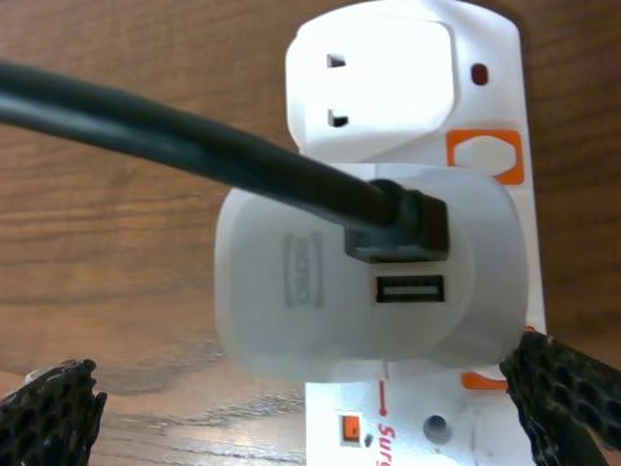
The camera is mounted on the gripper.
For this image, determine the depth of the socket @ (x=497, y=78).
12.1 centimeters.
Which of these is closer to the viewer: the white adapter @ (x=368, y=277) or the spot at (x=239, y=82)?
Going with the white adapter @ (x=368, y=277).
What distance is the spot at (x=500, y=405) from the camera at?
11.2 centimeters or so.
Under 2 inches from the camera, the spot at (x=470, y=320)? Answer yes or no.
no
